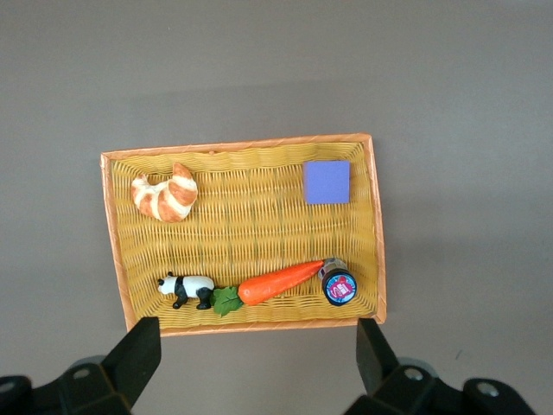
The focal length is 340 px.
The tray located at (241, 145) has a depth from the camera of 48 centimetres.
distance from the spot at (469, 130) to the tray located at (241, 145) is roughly 37 centimetres
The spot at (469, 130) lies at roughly 53 centimetres from the camera.
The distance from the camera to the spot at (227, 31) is 52 centimetres.
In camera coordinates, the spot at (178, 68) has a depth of 53 centimetres.
